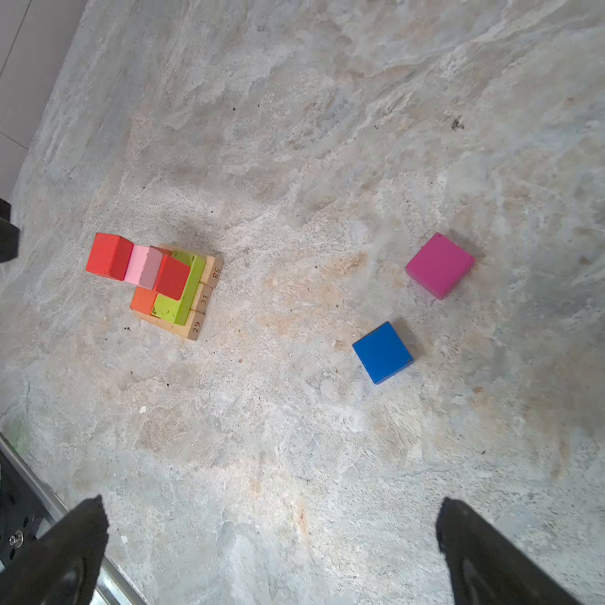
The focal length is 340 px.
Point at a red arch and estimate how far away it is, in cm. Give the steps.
Position in the image: (172, 276)
Endpoints: (166, 295), (178, 260)
Size in the image = sqrt((178 - 166)^2 + (295 - 260)^2) = 37 px
Physical size: about 3.0 cm
Distance from the camera = focal length * physical size / size in the image = 340 * 3.0 / 37 = 27.6 cm
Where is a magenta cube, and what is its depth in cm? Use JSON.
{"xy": [439, 265], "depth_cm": 22.3}
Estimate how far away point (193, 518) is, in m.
0.286
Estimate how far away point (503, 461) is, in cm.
20.1
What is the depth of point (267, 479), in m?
0.263
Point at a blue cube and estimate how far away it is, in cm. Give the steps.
Position in the image: (382, 352)
Endpoints: (363, 365), (402, 341)
Size in the image = sqrt((402 - 363)^2 + (365 - 341)^2) = 46 px
Physical size: about 3.0 cm
Distance from the camera = focal length * physical size / size in the image = 340 * 3.0 / 46 = 22.2 cm
